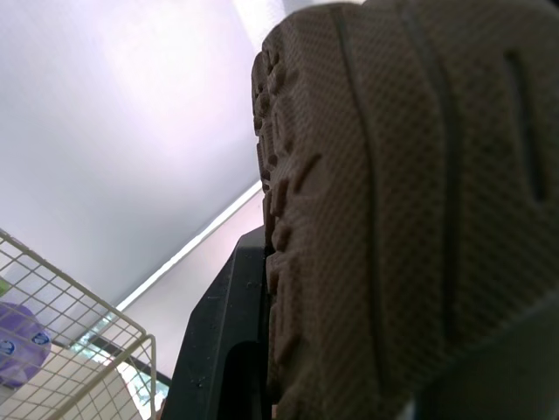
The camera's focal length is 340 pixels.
From where this photo was taken, how far away is the point at column 18, row 33?
Answer: 59.6 cm
the camera and the brown tread at pixel column 402, row 175 less than 9.3 cm apart? Write 1 for yes and 0 for no.
Answer: 1
Quick one: depth of the point at column 307, row 375?
Answer: 6.7 cm
